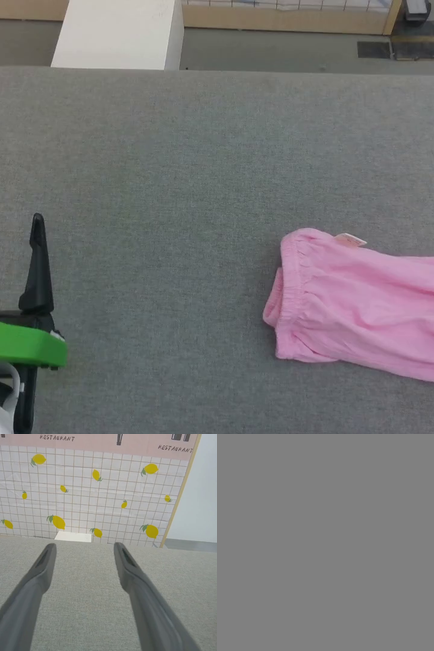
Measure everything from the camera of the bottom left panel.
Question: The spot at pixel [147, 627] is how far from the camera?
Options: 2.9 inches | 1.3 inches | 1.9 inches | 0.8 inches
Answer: 2.9 inches

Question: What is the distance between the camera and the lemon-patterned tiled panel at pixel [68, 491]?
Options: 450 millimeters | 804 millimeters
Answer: 804 millimeters

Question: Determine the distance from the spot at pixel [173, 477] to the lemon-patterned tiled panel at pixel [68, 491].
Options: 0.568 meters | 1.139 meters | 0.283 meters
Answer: 0.568 meters

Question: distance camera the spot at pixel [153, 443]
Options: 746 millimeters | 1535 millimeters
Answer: 746 millimeters

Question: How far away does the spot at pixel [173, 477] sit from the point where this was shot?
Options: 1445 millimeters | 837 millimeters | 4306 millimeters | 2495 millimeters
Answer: 837 millimeters

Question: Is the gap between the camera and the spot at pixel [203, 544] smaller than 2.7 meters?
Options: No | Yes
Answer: Yes

